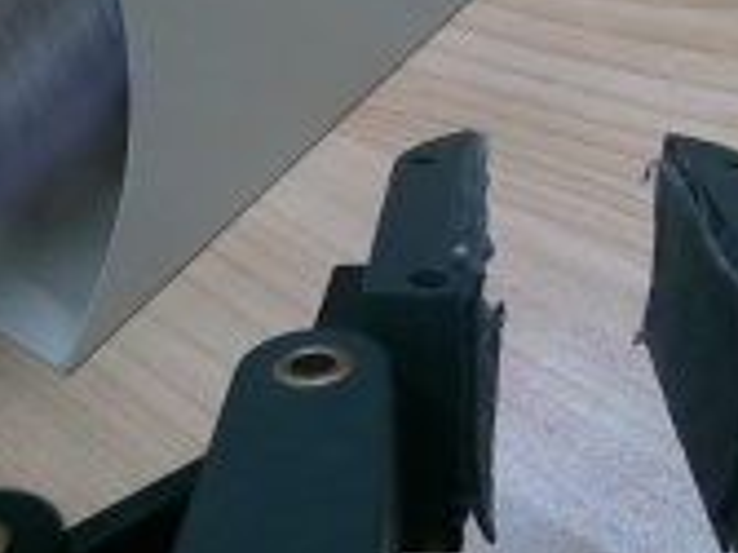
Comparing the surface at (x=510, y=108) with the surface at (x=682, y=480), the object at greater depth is the surface at (x=510, y=108).
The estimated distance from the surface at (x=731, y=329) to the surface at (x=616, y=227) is 8.3 cm.
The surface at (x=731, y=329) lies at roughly 7.7 cm from the camera.
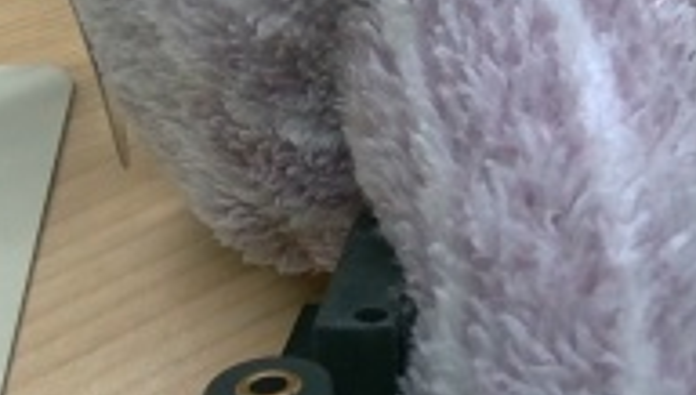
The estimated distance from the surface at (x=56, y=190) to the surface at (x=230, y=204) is 7.4 cm.
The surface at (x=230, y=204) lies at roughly 12.0 cm from the camera.
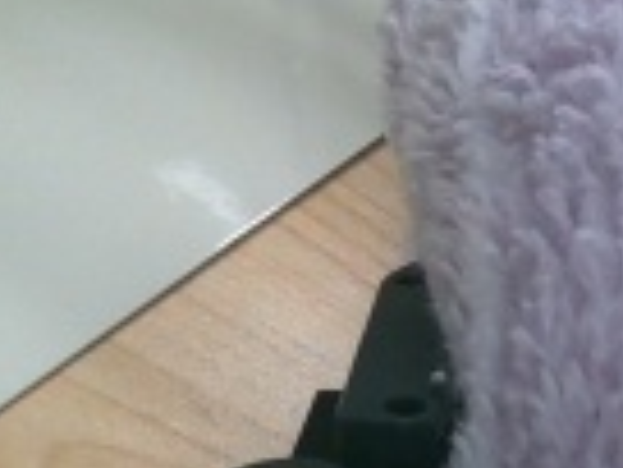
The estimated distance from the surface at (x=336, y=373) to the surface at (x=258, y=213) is 3.2 cm.
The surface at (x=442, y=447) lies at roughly 7.7 cm from the camera.
